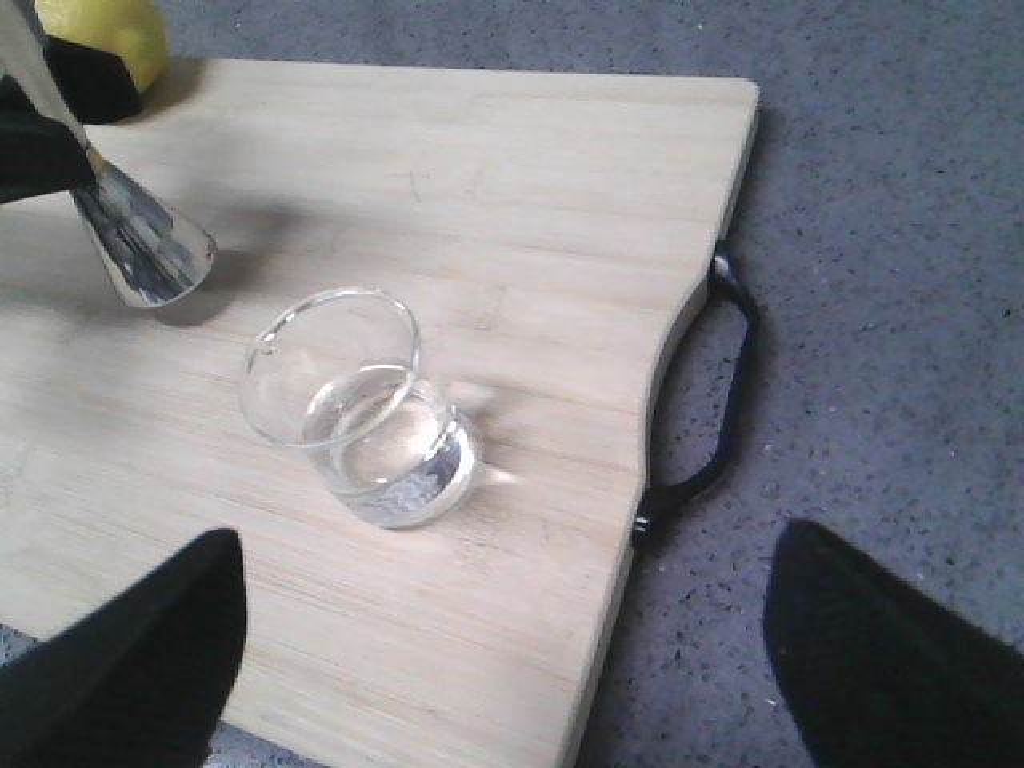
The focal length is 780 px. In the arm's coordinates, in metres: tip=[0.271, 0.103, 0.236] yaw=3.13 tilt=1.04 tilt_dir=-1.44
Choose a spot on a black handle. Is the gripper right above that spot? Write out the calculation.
Black handle: at (660, 503)
Where the gripper would land: (632, 747)
Error right in the picture: about 0.017 m
Error up in the picture: about 0.059 m
Picture right, in the arm's axes = (cos(yaw), sin(yaw)) = (cos(3.13), sin(3.13)) = (-1.000, 0.012)
Picture up, in the arm's axes = (-sin(yaw), cos(yaw)) = (-0.012, -1.000)
Move = error right * picture right + error up * picture up = 0.017 * (-1.000, 0.012) + 0.059 * (-0.012, -1.000) = (-0.018, -0.059) m
New position = tip + move = (0.271, 0.103) + (-0.018, -0.059) = (0.253, 0.044) m
Length of the move = sqrt((-0.018)^2 + (-0.059)^2) = 0.062 m
Lined up (within 0.02 m)? 0.062 >= 0.02, so no
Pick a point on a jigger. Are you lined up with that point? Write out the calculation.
Jigger: at (154, 255)
Where the gripper would land: (632, 747)
Error right in the picture: about -0.146 m
Error up in the picture: about 0.165 m
Picture right, in the arm's axes = (cos(yaw), sin(yaw)) = (cos(3.13), sin(3.13)) = (-1.000, 0.012)
Picture up, in the arm's axes = (-sin(yaw), cos(yaw)) = (-0.012, -1.000)
Move = error right * picture right + error up * picture up = -0.146 * (-1.000, 0.012) + 0.165 * (-0.012, -1.000) = (0.144, -0.167) m
New position = tip + move = (0.271, 0.103) + (0.144, -0.167) = (0.415, -0.064) m
Length of the move = sqrt(0.144^2 + (-0.167)^2) = 0.221 m
Lined up (within 0.02 m)? 0.221 >= 0.02, so no
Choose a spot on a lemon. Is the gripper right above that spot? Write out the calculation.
Lemon: at (122, 28)
Where the gripper would land: (632, 747)
Error right in the picture: about -0.187 m
Error up in the picture: about 0.304 m
Picture right, in the arm's axes = (cos(yaw), sin(yaw)) = (cos(3.13), sin(3.13)) = (-1.000, 0.012)
Picture up, in the arm's axes = (-sin(yaw), cos(yaw)) = (-0.012, -1.000)
Move = error right * picture right + error up * picture up = -0.187 * (-1.000, 0.012) + 0.304 * (-0.012, -1.000) = (0.183, -0.306) m
New position = tip + move = (0.271, 0.103) + (0.183, -0.306) = (0.454, -0.203) m
Length of the move = sqrt(0.183^2 + (-0.306)^2) = 0.357 m
Lined up (within 0.02 m)? 0.357 >= 0.02, so no
